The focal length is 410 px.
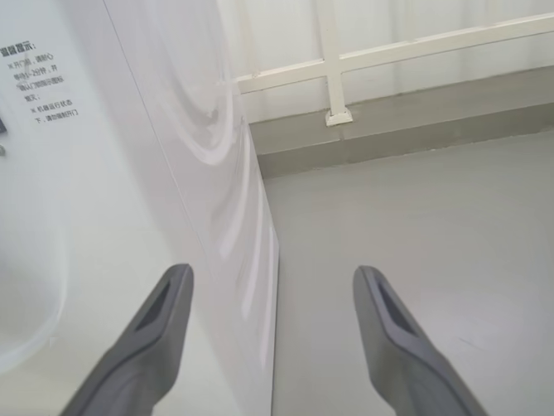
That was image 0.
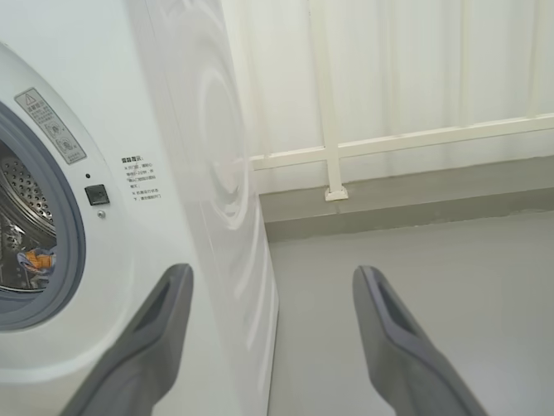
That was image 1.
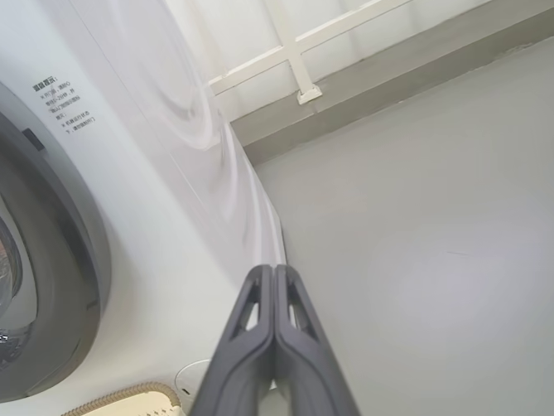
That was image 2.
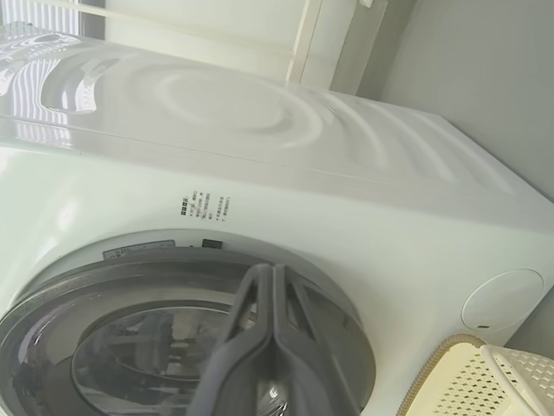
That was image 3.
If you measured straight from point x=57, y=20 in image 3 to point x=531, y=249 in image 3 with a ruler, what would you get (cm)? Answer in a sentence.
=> The estimated distance from point x=531, y=249 in image 3 to point x=57, y=20 in image 3 is 134.9 cm.
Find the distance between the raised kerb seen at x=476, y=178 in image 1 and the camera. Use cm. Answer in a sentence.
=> The camera depth at the raised kerb seen at x=476, y=178 in image 1 is 133.1 cm.
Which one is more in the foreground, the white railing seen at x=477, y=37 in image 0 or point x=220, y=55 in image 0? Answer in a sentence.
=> Out of the white railing seen at x=477, y=37 in image 0 and point x=220, y=55 in image 0, closest to the camera is point x=220, y=55 in image 0.
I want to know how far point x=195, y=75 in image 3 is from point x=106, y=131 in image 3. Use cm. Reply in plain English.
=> Straight-line distance, point x=195, y=75 in image 3 to point x=106, y=131 in image 3: 29.7 cm.
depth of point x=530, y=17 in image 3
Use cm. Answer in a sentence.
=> Relative to the camera, point x=530, y=17 in image 3 sits at a depth of 69.6 cm.
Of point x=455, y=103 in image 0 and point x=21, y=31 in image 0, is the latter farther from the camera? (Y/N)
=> N.
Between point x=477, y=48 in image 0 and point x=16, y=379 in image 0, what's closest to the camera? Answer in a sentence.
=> Out of point x=477, y=48 in image 0 and point x=16, y=379 in image 0, closest to the camera is point x=16, y=379 in image 0.
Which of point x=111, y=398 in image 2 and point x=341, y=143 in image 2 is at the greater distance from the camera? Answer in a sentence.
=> Of point x=111, y=398 in image 2 and point x=341, y=143 in image 2, the more remote from the camera is point x=341, y=143 in image 2.
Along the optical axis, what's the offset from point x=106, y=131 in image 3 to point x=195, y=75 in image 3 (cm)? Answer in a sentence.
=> Relative to point x=106, y=131 in image 3, point x=195, y=75 in image 3 is further back by 26.2 cm.
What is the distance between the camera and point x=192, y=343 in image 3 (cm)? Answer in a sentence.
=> The z-distance from the camera to point x=192, y=343 in image 3 is 51.9 cm.
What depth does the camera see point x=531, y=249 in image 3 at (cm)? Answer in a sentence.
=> The camera is separated from point x=531, y=249 in image 3 by 49.2 cm.
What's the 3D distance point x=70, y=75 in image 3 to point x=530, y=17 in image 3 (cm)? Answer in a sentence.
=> The distance from point x=70, y=75 in image 3 to point x=530, y=17 in image 3 is 70.7 cm.
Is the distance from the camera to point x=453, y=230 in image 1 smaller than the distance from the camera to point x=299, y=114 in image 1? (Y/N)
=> Y.
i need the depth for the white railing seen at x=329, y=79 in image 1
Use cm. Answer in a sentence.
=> The camera depth at the white railing seen at x=329, y=79 in image 1 is 126.9 cm.
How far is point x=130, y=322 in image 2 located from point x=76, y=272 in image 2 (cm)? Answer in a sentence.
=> The segment joining point x=130, y=322 in image 2 and point x=76, y=272 in image 2 has a length of 12.9 cm.
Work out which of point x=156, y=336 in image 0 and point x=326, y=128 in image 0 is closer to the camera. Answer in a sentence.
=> Checking point x=156, y=336 in image 0 against point x=326, y=128 in image 0, the one with less depth is point x=156, y=336 in image 0.
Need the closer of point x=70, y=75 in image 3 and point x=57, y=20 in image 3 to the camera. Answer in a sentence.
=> Of point x=70, y=75 in image 3 and point x=57, y=20 in image 3, the lower depth value goes to point x=70, y=75 in image 3.
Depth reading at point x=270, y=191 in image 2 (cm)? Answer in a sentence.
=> Seen from the camera, point x=270, y=191 in image 2 lies at a depth of 110.5 cm.
